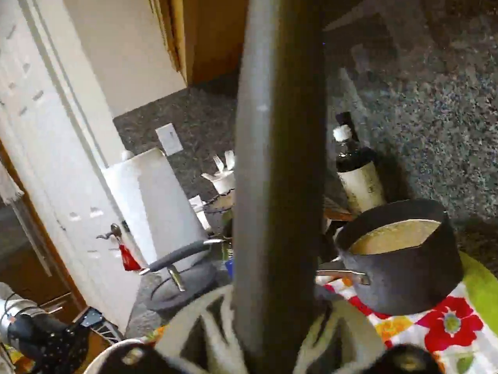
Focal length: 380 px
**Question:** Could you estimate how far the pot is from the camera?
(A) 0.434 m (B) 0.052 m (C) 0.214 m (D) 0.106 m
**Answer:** A

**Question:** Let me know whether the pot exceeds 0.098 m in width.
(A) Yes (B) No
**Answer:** A

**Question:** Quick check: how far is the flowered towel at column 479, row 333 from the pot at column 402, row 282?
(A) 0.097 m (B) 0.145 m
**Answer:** A

